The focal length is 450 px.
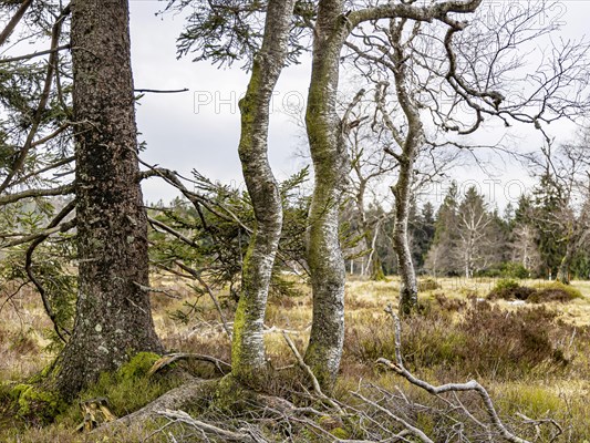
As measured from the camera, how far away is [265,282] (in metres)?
3.53

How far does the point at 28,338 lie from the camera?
320 inches

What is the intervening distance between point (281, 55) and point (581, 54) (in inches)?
154

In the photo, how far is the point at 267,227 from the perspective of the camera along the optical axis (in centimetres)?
349

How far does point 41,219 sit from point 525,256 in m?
44.6

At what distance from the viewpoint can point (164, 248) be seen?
4.60 meters

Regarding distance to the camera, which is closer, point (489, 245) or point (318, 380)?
point (318, 380)

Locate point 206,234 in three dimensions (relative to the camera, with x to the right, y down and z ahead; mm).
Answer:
(-931, 134, 4738)

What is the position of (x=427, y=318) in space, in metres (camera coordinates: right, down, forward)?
(2.63, 1.92, 8.83)

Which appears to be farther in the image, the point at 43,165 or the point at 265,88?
the point at 43,165

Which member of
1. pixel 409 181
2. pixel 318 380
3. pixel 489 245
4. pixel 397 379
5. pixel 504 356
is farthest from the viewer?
pixel 489 245

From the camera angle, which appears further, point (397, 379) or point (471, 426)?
point (397, 379)

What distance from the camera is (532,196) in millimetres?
41056

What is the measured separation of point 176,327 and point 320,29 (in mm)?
7335

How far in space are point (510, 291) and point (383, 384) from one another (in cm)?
1240

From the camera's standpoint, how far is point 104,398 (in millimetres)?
3780

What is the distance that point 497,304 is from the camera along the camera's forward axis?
12565 mm

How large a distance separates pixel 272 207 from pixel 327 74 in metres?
1.38

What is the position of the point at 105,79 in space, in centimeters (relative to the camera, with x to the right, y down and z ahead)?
(-181, -136, 431)

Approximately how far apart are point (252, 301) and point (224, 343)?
3.94m

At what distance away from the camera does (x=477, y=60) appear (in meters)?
5.99

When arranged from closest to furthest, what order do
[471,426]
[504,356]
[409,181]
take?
1. [471,426]
2. [504,356]
3. [409,181]

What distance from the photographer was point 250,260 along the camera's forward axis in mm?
3531
